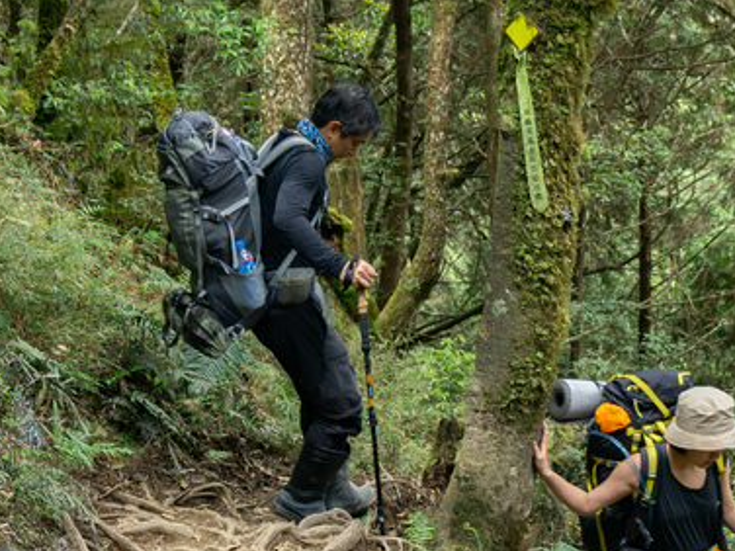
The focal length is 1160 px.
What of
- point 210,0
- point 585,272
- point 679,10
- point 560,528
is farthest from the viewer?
point 585,272

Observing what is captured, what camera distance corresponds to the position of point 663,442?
5.42 metres

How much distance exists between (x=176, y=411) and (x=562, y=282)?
2.98 metres

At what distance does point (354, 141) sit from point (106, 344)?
2.34 meters

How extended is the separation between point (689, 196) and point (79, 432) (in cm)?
1249

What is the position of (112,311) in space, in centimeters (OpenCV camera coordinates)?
(-160, 23, 773)

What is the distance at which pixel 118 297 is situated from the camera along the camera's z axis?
7.96 meters

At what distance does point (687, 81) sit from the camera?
1447 cm

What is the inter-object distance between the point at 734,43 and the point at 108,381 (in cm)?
940

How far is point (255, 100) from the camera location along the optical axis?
1241cm

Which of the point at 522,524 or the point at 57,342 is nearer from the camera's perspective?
the point at 522,524

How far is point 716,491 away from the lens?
211 inches

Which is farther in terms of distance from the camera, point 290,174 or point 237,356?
point 237,356

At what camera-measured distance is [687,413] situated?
5.23m

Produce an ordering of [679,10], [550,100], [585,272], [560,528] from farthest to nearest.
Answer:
[585,272] > [679,10] > [560,528] > [550,100]

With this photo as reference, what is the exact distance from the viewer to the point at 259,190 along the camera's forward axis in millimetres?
6205

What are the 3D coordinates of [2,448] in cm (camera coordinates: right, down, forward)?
(-169, 82, 575)

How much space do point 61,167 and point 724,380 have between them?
1026cm

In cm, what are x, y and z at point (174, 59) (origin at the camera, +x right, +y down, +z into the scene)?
(-237, -271, 1510)

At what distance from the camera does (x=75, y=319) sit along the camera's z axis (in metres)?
7.45

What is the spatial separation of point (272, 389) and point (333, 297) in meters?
2.41

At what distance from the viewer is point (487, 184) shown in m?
15.9

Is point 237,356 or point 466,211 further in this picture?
point 466,211
